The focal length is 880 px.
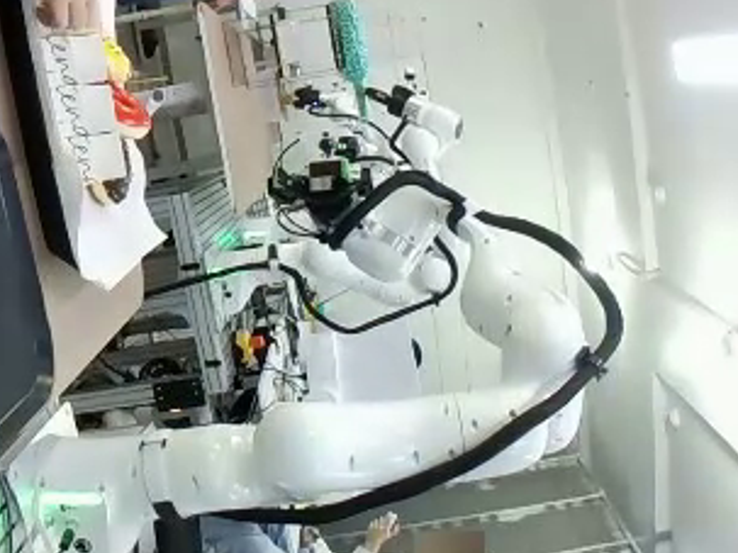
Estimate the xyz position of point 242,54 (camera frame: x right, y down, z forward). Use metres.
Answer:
(-0.433, -0.778, 3.000)

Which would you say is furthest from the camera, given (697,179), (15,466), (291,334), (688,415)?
(688,415)

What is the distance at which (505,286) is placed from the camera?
1.146 m

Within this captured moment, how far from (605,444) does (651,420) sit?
718 mm

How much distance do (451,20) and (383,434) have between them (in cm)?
410.5

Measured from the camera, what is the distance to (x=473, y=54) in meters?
4.809

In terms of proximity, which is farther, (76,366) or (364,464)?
(364,464)

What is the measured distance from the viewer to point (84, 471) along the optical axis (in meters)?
1.060

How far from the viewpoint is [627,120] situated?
4.189m

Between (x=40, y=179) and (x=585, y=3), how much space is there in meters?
4.097

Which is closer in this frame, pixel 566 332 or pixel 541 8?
pixel 566 332

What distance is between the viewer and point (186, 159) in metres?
2.715

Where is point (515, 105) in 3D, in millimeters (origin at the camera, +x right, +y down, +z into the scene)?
(825, -962, 4875)

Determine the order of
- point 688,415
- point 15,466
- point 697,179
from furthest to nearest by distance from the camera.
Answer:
point 688,415, point 697,179, point 15,466

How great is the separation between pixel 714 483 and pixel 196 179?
8.565 feet

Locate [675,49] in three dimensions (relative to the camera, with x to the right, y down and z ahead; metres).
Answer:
(1.332, -0.991, 3.602)

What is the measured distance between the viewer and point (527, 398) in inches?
40.18

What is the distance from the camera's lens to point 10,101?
2.609 feet

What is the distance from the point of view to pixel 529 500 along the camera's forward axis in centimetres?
511.9

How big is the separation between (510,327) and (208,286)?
1.708 meters

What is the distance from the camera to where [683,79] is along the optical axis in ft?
11.796

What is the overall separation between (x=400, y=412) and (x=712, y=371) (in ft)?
9.723
